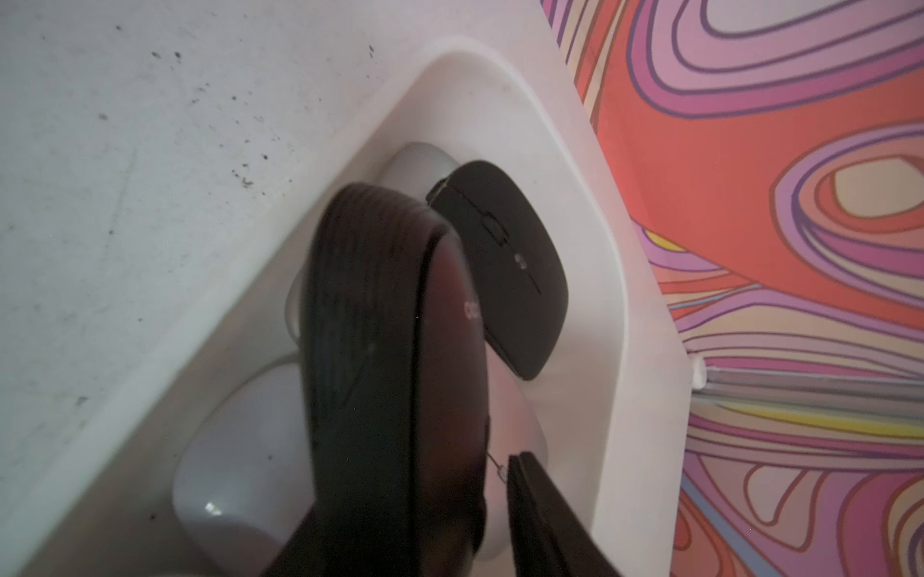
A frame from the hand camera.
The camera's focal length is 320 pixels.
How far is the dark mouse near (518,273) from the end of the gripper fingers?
81 mm

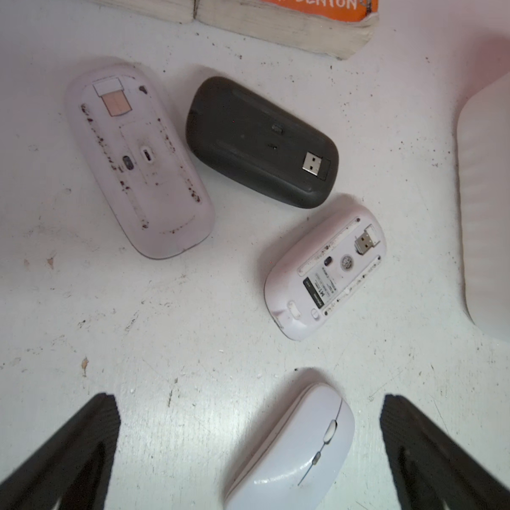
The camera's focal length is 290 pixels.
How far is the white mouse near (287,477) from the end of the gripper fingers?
132 mm

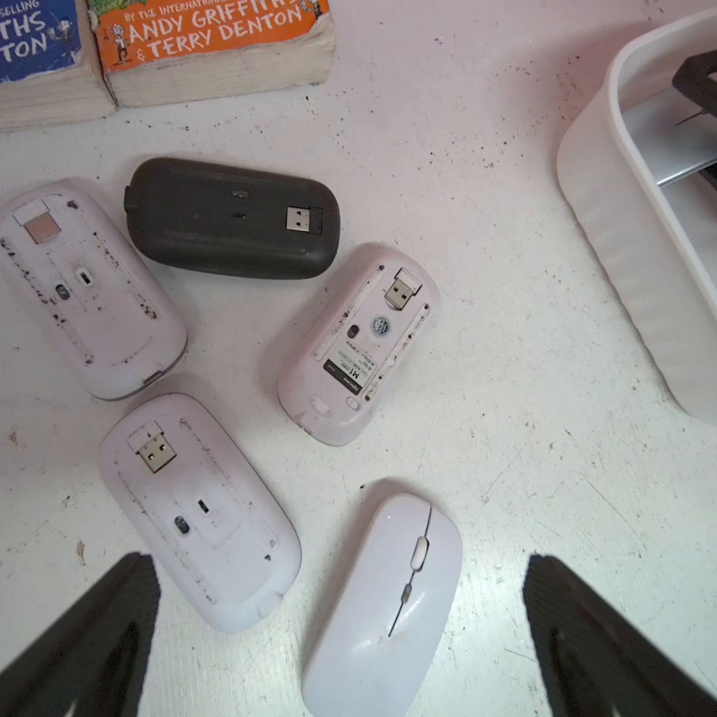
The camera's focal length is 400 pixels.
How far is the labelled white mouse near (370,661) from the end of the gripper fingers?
135 mm

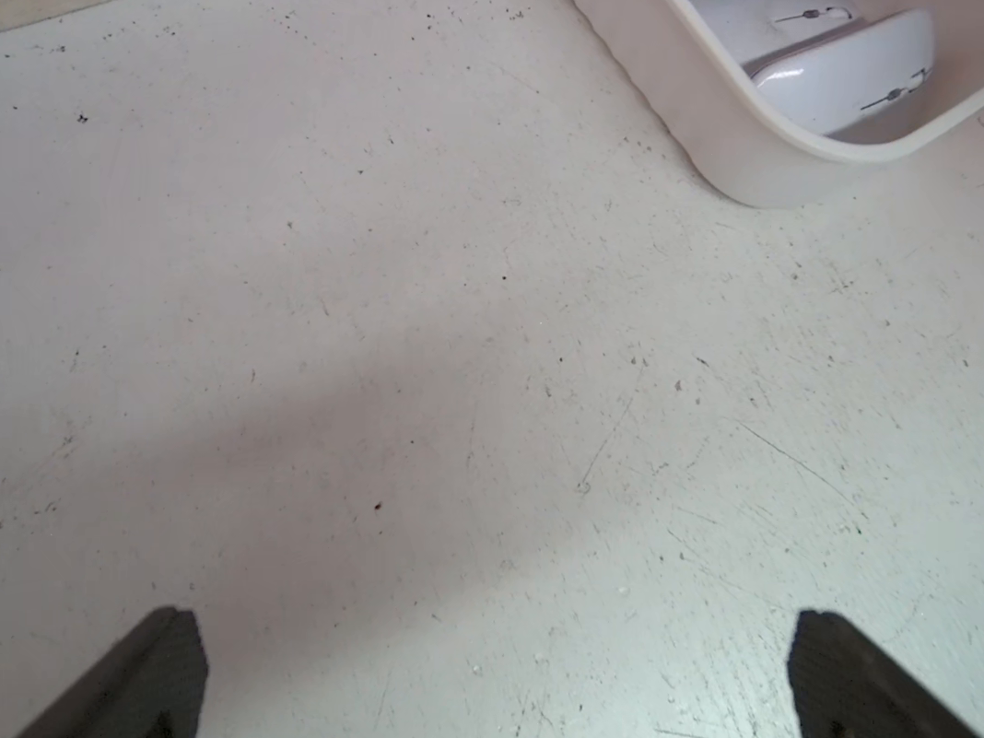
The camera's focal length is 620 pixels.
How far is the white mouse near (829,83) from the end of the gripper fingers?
247 mm

